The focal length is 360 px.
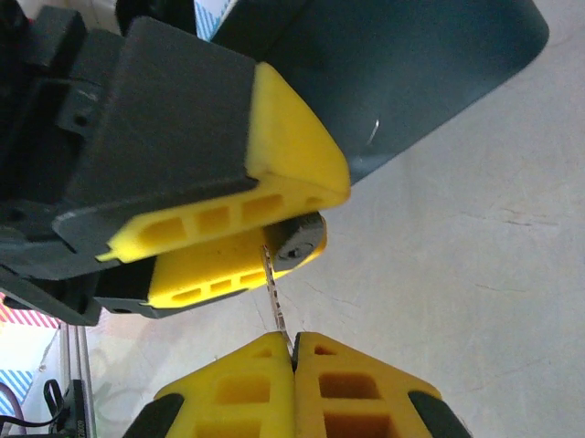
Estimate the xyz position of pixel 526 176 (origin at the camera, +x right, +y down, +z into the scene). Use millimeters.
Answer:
(95, -17, 141)

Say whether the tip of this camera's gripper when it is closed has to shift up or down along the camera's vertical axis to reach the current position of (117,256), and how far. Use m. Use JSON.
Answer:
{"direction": "up", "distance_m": 0.027}

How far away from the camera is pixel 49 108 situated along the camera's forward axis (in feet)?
0.266

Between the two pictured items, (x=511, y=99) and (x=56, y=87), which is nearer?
(x=56, y=87)

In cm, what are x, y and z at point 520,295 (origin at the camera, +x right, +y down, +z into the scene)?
(8.4, 2.7, 12.9)

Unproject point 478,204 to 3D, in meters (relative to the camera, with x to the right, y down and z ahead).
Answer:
(0.081, -0.007, 0.151)

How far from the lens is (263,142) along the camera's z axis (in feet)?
0.255

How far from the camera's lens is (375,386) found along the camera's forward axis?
0.066 metres

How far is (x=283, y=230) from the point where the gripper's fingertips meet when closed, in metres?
0.035

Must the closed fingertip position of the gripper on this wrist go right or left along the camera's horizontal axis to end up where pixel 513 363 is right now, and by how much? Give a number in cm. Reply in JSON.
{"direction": "right", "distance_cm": 7.7}

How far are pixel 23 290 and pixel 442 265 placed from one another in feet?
0.484

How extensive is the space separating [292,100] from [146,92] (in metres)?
0.034

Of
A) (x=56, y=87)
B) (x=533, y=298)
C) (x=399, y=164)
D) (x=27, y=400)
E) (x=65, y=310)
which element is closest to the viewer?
(x=56, y=87)

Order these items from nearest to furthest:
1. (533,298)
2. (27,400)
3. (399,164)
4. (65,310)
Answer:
(65,310)
(533,298)
(399,164)
(27,400)

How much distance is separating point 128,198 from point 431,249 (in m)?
0.134

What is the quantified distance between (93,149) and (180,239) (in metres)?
0.027

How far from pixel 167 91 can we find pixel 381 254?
13.3 cm

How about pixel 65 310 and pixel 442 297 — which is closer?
pixel 65 310

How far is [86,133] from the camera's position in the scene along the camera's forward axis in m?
0.078

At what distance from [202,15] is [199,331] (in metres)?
0.537

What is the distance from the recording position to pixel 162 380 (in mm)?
298

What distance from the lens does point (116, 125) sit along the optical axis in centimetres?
7.1

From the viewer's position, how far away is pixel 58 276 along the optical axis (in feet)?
0.265

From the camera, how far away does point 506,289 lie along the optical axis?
0.133 m

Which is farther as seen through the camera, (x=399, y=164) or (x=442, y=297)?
(x=399, y=164)

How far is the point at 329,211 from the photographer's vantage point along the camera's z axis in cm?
21.8

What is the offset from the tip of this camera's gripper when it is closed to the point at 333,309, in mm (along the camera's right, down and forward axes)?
(22, 12, 97)
